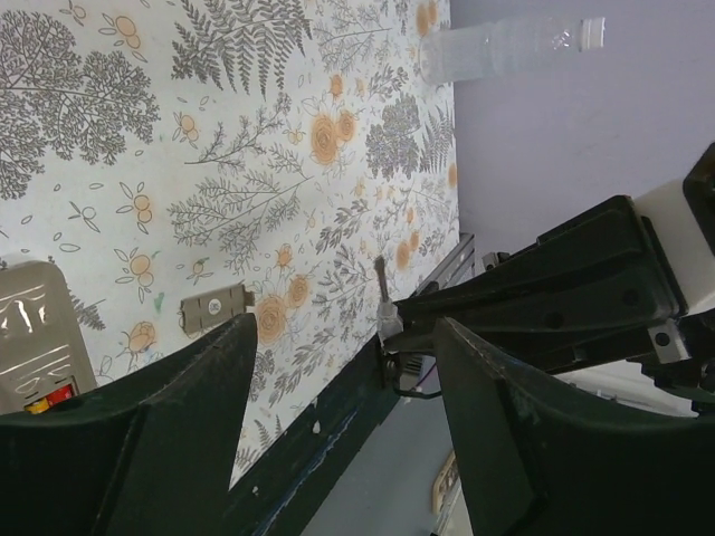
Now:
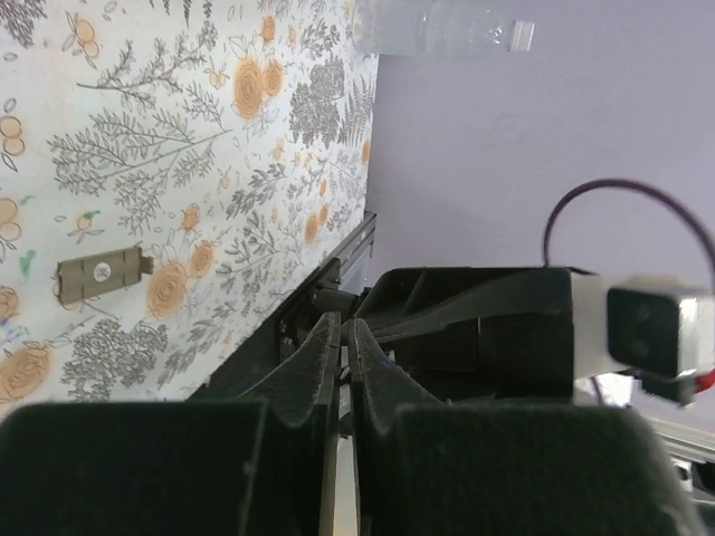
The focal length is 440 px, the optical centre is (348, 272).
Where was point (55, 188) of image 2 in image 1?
[175, 243]
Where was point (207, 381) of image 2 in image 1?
[314, 401]
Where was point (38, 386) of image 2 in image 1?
hidden
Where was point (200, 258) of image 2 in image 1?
[296, 290]
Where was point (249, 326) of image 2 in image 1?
[350, 350]
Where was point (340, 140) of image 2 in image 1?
[422, 168]
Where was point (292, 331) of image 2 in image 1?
[393, 354]
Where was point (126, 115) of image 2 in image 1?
[223, 179]
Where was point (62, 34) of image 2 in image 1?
[171, 128]
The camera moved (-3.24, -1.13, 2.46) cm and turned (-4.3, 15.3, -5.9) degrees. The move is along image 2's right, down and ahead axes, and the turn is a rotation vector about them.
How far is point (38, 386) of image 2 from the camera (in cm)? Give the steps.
In image 1: hidden, so can't triangulate
Depth by eye ≈ 22.7 cm
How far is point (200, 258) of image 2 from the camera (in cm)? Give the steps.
In image 1: (296, 290)
Lens distortion: small
Corrected for the turn = (296, 290) rotated by (4.3, -15.3, 5.9) degrees = (170, 245)
Shift in x = 170 - 200 = -30 px
Pixels from centre = 170 - 348 = -178 px
Depth = (focal length × move right - pixels from centre × move ahead) / shift = (440 × (-3.24) - (-178) × 2.46) / (-30) = (-1425.6 - (-437.88)) / (-30) = -987.72 / (-30) = 32.9 cm
